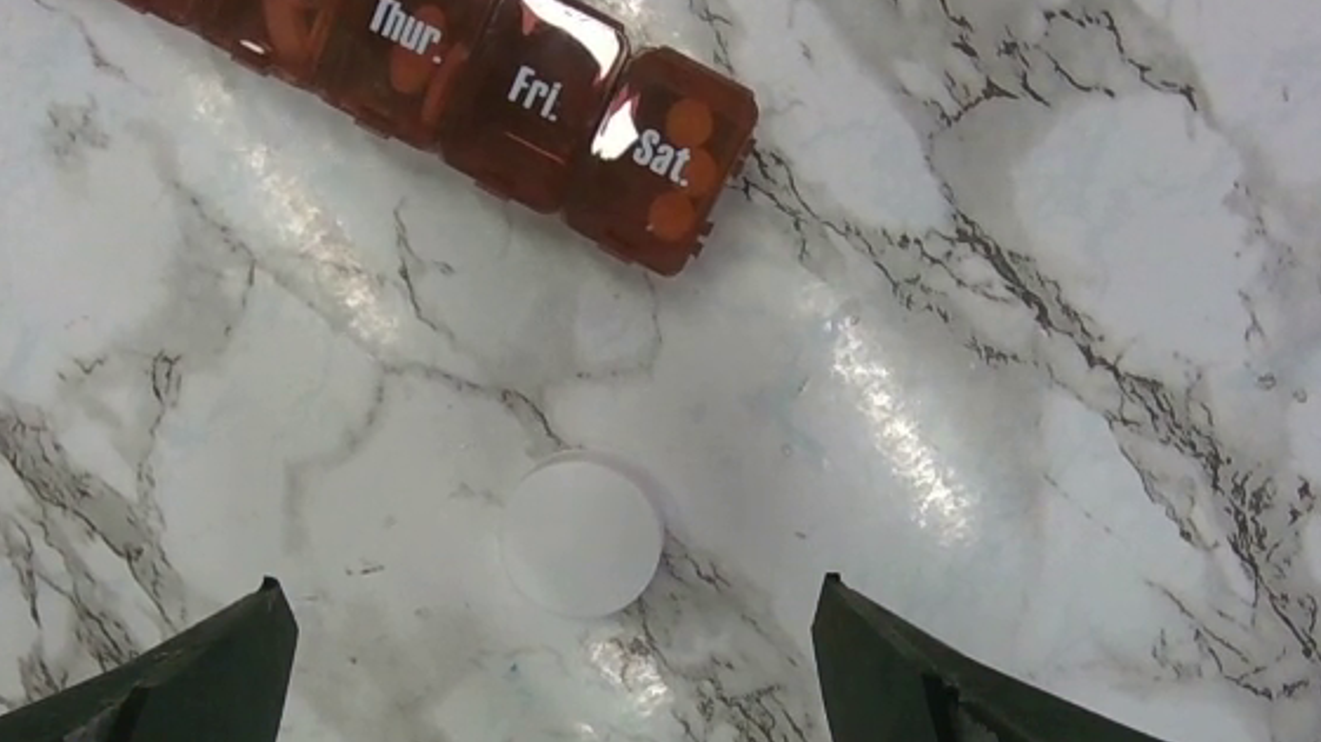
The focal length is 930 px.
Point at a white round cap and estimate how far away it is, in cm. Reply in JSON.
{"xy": [585, 533], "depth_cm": 21.8}
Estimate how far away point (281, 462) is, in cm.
23.4
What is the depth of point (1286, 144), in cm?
19.2
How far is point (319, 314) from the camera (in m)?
0.224
